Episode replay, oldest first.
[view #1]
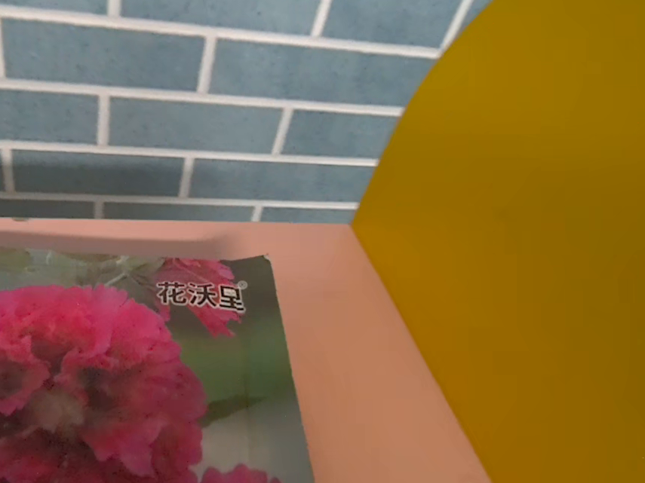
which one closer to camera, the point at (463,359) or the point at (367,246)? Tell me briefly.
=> The point at (463,359), by the look of it.
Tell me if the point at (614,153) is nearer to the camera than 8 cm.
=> no
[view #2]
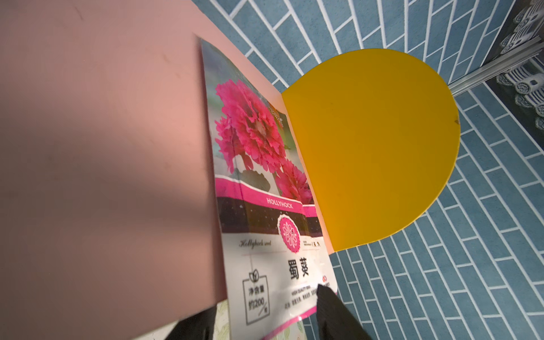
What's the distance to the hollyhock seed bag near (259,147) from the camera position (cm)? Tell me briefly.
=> I'd estimate 14.0 cm.
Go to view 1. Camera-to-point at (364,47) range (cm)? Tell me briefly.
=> Somewhere near 33.7 cm.
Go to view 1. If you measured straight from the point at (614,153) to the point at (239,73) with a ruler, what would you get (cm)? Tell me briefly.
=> About 23.6 cm.
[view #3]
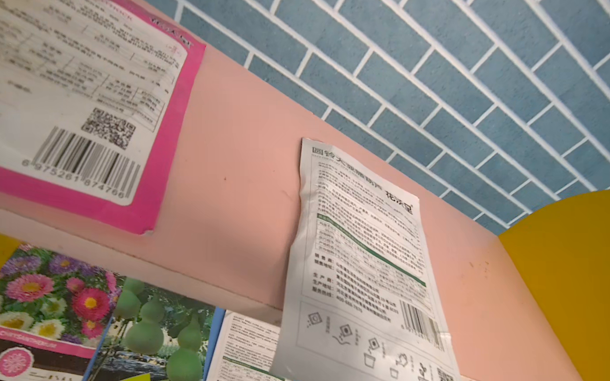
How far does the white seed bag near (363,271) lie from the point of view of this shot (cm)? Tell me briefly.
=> 16.1 cm from the camera.
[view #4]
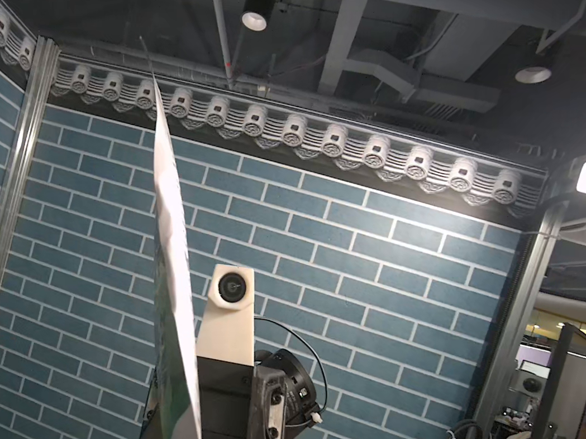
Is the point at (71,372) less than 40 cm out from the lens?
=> no
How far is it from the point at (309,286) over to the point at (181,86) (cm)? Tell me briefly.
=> Estimated: 46.1 cm.
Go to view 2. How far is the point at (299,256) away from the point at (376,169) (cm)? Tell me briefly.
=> roughly 11.5 cm
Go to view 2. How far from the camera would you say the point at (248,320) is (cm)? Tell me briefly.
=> About 7.9 cm from the camera.
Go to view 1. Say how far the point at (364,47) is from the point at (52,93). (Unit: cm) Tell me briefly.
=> It comes to 19.8 cm.
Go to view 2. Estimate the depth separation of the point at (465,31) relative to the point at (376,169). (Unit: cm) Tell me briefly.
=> It's 24.2 cm farther away.
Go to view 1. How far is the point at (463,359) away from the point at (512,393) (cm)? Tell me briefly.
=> Approximately 1.7 cm.
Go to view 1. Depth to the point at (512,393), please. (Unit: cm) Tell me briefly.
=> I'd say 14.8 cm.
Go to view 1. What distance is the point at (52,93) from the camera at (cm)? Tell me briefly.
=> Its depth is about 27.8 cm.
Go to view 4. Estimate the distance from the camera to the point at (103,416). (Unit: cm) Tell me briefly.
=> The depth is 69.2 cm.
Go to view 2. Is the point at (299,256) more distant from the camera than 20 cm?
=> no
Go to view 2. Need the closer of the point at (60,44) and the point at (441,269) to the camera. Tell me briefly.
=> The point at (60,44).
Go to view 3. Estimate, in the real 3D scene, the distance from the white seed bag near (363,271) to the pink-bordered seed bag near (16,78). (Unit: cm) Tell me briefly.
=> It comes to 17.4 cm.
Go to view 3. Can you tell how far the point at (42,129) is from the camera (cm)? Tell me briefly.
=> Its depth is about 11.4 cm.
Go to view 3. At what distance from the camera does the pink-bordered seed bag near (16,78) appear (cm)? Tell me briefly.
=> Roughly 12.3 cm.
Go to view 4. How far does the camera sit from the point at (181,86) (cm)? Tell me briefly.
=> 77.7 cm or so.
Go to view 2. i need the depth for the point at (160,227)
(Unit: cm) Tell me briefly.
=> Its depth is about 6.8 cm.
